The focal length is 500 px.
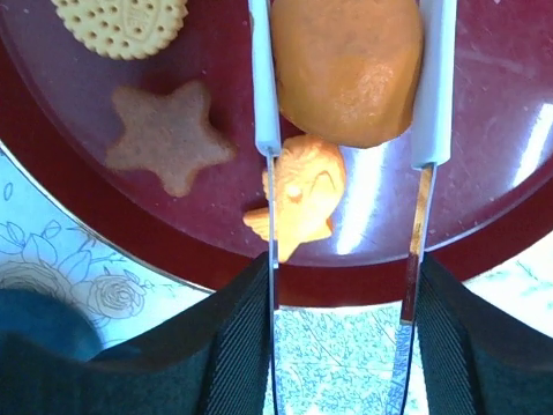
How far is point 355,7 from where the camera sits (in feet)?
0.405

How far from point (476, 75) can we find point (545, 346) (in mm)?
167

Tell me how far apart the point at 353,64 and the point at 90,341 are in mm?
205

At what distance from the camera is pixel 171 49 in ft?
0.688

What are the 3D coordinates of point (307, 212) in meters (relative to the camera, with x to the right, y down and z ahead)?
(0.014, 0.002, 0.221)

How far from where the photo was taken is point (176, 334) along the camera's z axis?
0.088 meters

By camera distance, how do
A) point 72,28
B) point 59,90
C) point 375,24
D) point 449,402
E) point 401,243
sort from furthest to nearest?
point 401,243
point 59,90
point 72,28
point 375,24
point 449,402

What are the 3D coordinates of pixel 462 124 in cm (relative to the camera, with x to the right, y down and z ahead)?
(8.6, -3.9, 22.1)

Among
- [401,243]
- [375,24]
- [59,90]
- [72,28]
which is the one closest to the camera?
[375,24]

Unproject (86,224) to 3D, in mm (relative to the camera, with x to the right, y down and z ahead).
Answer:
(-76, 7, 215)

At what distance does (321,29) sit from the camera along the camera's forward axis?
12.5cm

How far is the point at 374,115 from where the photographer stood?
12.9cm

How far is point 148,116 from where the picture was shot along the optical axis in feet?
0.656

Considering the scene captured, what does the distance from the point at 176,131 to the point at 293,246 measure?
7.4 centimetres

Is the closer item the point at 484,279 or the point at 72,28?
the point at 72,28

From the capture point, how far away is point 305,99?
13.2 cm

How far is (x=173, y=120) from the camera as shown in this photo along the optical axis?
20.2 cm

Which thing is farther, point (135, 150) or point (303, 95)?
point (135, 150)

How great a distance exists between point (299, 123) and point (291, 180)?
0.249 feet

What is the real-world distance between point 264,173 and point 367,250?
0.067 m

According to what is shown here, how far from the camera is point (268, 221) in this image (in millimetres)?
231

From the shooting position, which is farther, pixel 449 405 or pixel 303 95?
pixel 303 95

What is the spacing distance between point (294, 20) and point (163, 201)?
0.130 metres
